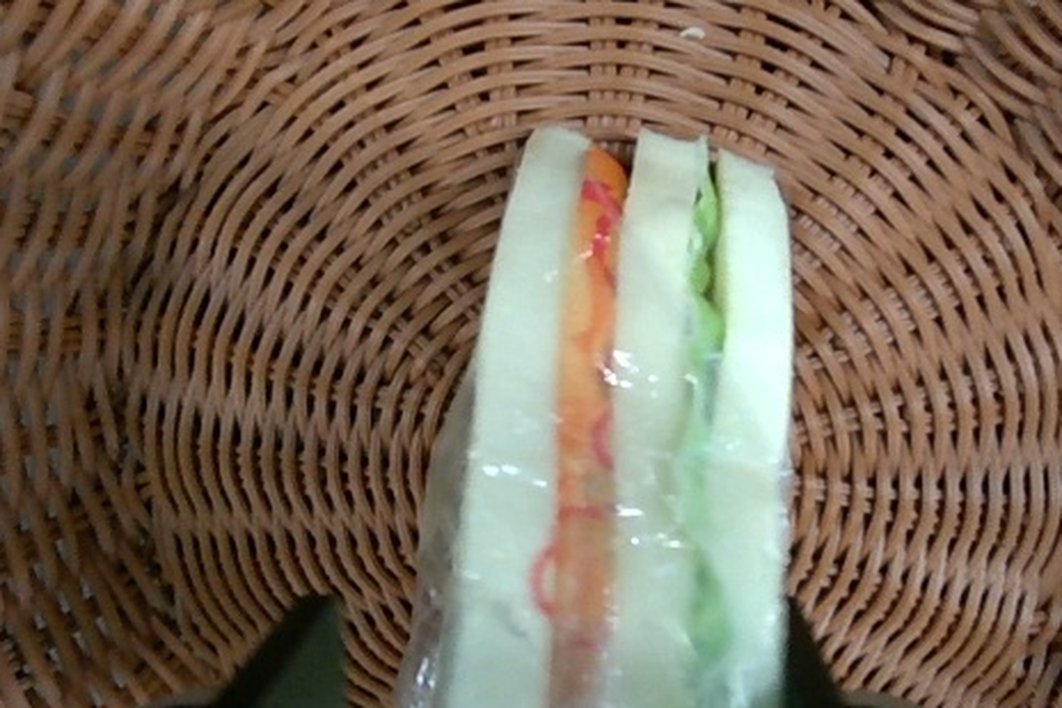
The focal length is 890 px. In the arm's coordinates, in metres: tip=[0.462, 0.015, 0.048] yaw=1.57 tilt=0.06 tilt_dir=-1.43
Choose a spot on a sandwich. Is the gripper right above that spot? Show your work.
Sandwich: at (616, 537)
Spot straight below the gripper: (553, 626)
Error right in the picture ≈ 0.014 m
Error up in the picture ≈ 0.031 m
Picture right, in the arm's axes = (cos(yaw), sin(yaw)) = (cos(1.57), sin(1.57)) = (0.001, 1.000)
Picture up, in the arm's axes = (-sin(yaw), cos(yaw)) = (-1.000, 0.001)
Move = error right × picture right + error up × picture up = 0.014 × (0.001, 1.000) + 0.031 × (-1.000, 0.001) = (-0.031, 0.014) m
Goal = tip + move = (0.462, 0.015) + (-0.031, 0.014) = (0.431, 0.029) m
Length of the move = √((-0.031)² + 0.014²) = 0.034 m
Lined up (within 0.02 m)? 0.034 ≥ 0.02, so no
